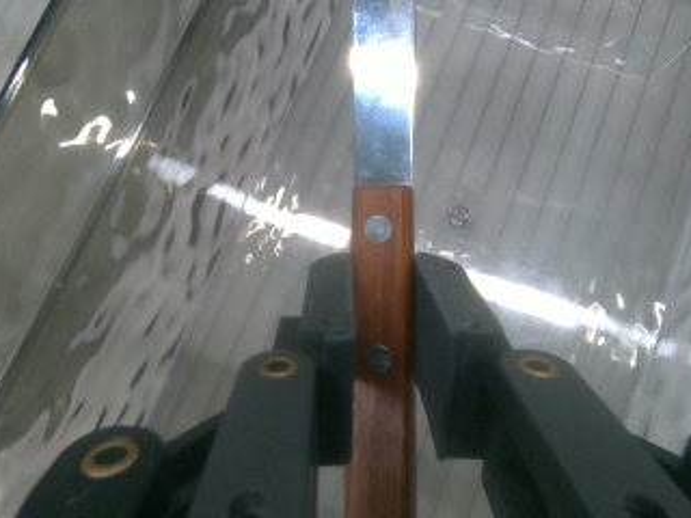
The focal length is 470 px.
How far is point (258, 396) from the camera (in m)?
0.06
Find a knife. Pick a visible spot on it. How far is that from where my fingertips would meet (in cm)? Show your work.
Where the fingertips would meet: pixel (377, 286), depth ≈ 11.2 cm
Knife: pixel (381, 469), depth ≈ 8.5 cm
Ahead = object depth − fingertip depth = 8.5 − 11.2 = -2.7 cm
Right of the fingertips ≈ -0.1 cm
Down from the fingertips ≈ 3.2 cm
Total distance = √(ahead² + right² + down²) = √((-2.7)² + (-0.1)² + 3.2²) = 4.2 cm
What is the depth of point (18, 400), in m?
0.10
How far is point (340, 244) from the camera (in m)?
0.17
